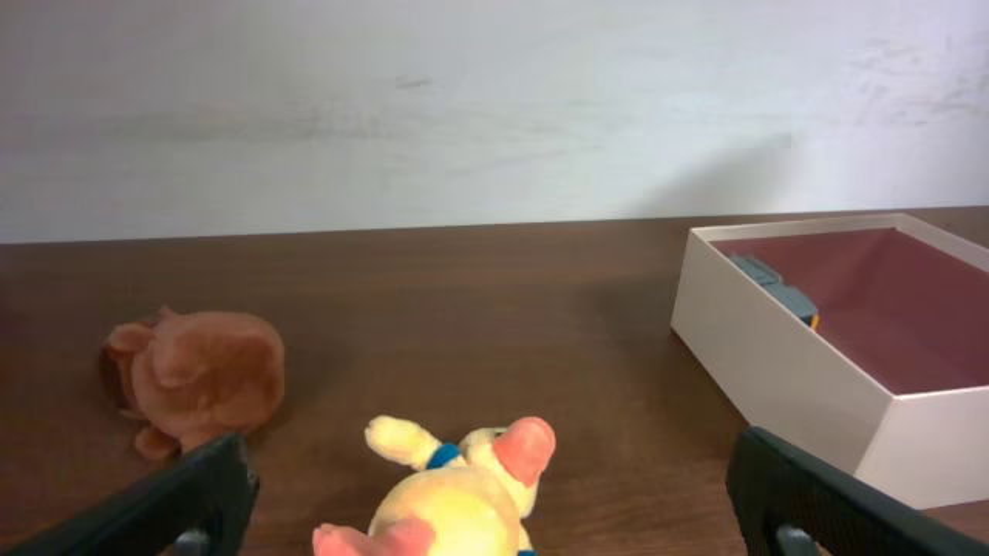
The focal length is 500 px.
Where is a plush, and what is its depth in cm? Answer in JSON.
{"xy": [190, 365], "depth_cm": 28.6}
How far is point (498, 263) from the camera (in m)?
0.527
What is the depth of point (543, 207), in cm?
60.9
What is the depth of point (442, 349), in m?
0.401
